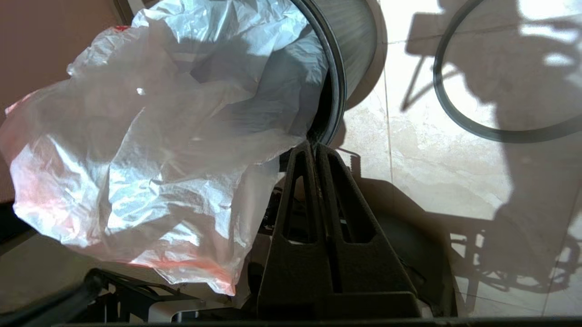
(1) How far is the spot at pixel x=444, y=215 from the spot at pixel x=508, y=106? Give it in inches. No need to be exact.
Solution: 10in
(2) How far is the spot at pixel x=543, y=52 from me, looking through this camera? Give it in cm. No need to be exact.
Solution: 41cm
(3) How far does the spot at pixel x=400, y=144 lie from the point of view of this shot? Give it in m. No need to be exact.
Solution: 0.58m
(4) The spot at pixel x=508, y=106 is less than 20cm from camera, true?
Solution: no
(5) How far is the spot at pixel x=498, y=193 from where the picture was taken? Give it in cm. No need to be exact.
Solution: 54cm
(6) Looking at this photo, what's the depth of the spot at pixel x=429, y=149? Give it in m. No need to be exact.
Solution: 0.56m
